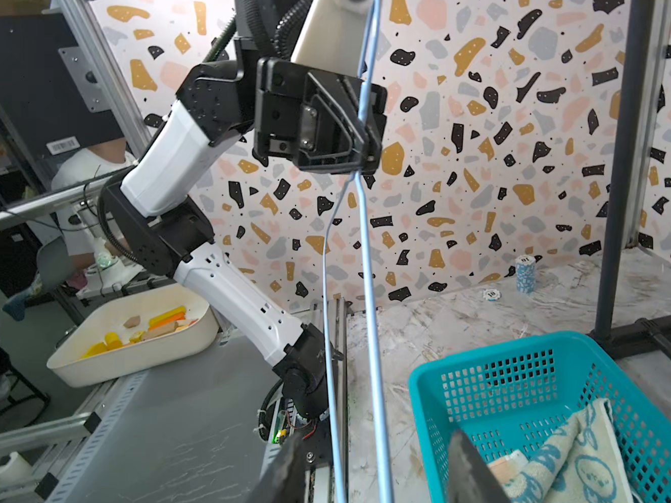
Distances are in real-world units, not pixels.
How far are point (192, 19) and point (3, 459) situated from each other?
0.84 meters

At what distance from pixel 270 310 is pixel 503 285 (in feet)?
1.75

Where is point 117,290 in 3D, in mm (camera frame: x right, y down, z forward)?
(-733, 125, 1261)

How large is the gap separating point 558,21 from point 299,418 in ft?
2.77

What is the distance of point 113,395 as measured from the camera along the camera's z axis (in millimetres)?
805

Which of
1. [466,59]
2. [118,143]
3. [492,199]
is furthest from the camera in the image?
[118,143]

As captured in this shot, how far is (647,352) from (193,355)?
0.92 metres

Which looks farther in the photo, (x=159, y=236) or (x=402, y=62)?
(x=402, y=62)

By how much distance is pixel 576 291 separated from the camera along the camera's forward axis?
66.0 cm

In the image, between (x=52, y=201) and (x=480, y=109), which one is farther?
(x=52, y=201)

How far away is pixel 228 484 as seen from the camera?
0.54 metres

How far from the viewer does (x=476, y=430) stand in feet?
1.58

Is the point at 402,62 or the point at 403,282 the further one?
the point at 403,282

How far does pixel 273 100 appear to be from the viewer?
0.29 metres

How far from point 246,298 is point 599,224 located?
836 millimetres

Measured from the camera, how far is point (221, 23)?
66.2cm

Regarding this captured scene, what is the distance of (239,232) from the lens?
32.49 inches

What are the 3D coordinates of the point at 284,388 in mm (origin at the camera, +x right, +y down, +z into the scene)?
(-75, 199, 537)

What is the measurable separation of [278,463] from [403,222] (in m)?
0.75

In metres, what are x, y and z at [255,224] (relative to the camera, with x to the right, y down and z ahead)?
(-0.178, -0.057, 0.816)

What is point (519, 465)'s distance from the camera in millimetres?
411

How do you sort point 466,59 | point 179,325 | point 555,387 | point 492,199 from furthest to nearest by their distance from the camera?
point 179,325
point 492,199
point 466,59
point 555,387

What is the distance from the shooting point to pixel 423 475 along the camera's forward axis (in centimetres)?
45.6
